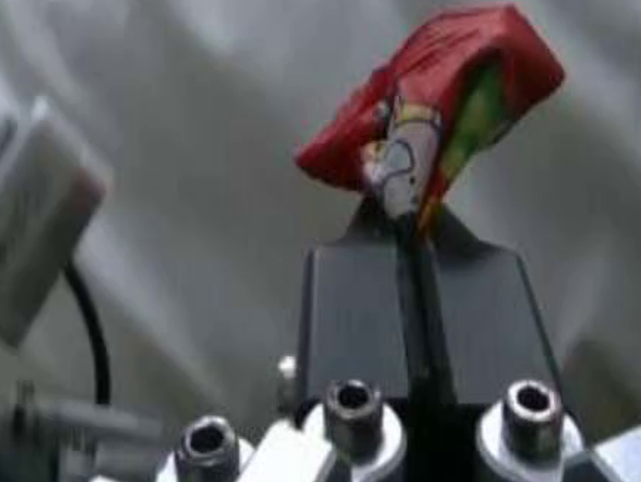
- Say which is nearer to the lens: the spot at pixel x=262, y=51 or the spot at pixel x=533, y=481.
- The spot at pixel x=533, y=481
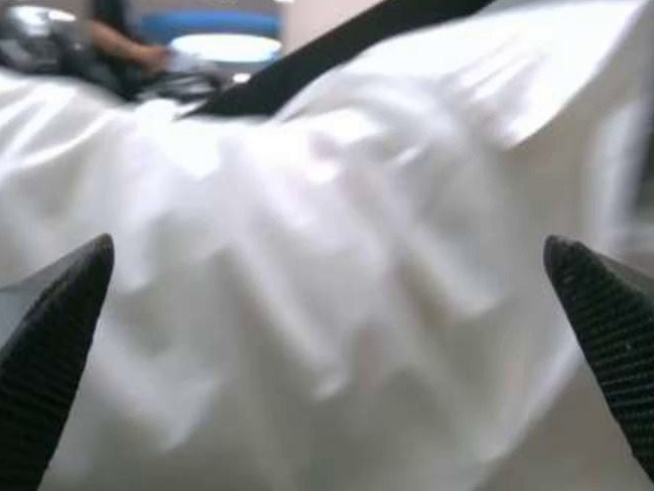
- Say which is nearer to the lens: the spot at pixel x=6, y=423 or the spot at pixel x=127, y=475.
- The spot at pixel x=6, y=423
